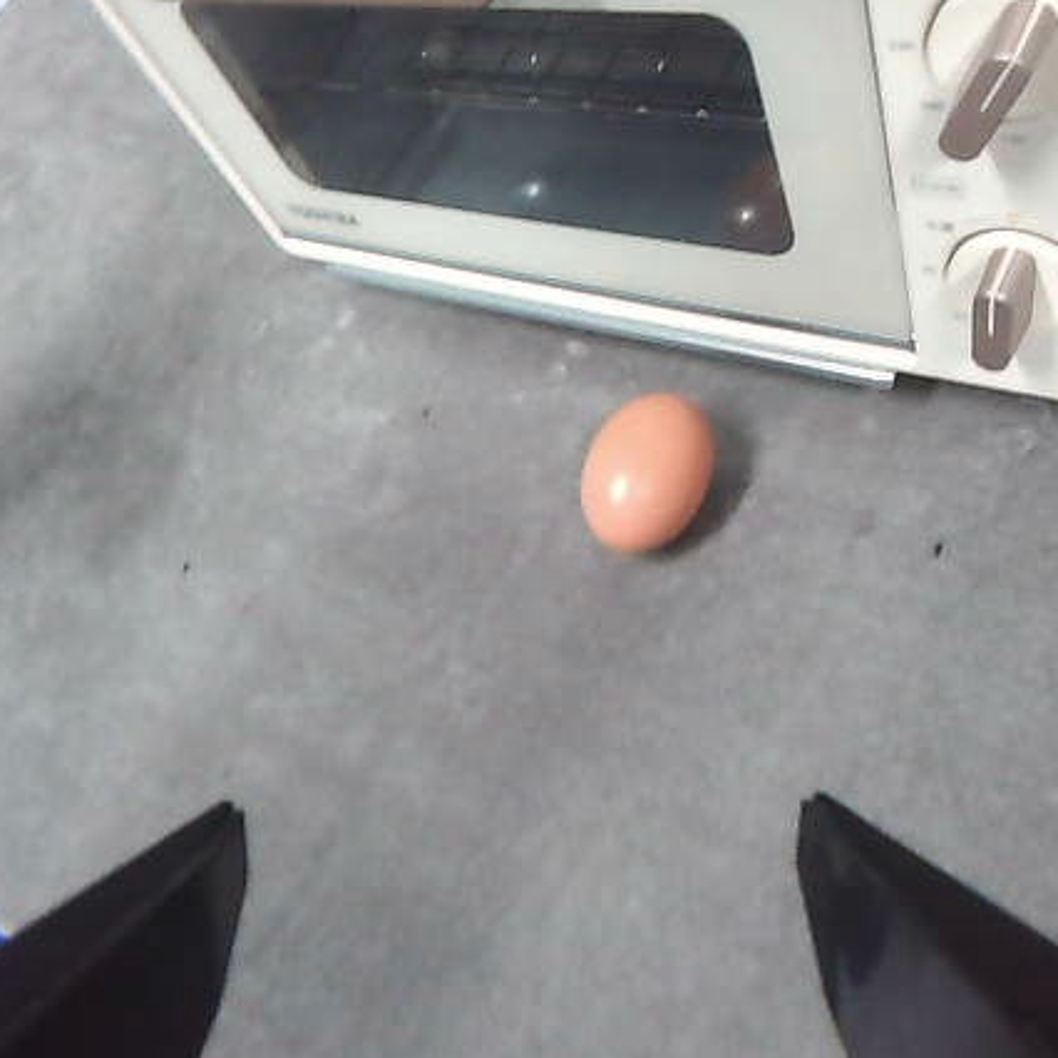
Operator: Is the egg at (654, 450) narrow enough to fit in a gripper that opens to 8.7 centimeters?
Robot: Yep
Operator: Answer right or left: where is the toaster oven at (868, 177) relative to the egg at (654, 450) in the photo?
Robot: right
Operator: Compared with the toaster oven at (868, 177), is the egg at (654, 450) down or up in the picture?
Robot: down
